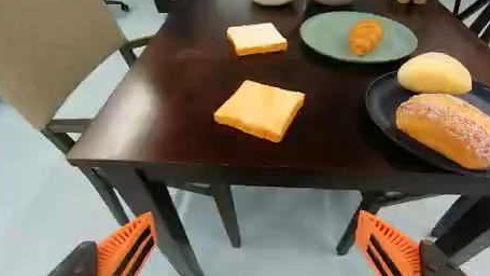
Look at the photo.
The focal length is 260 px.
[request] If someone pokes the right side of the golden croissant from the camera's perspective, does it slide farther or closer with respect to the speckled loaf?
A) closer
B) farther
[reply] B)
[request] Assuming the lens faces south, is the golden croissant east or west of the speckled loaf?
A) west
B) east
[reply] B)
[request] Sorting objects by depth in ascending order, with depth measured from the camera, which comes last, the golden croissant or the speckled loaf?
A) the golden croissant
B) the speckled loaf
[reply] A)
[request] In a left-to-right scan of the image, is the green plate at (321, 40) met before or after the midpoint?
A) before
B) after
[reply] B)
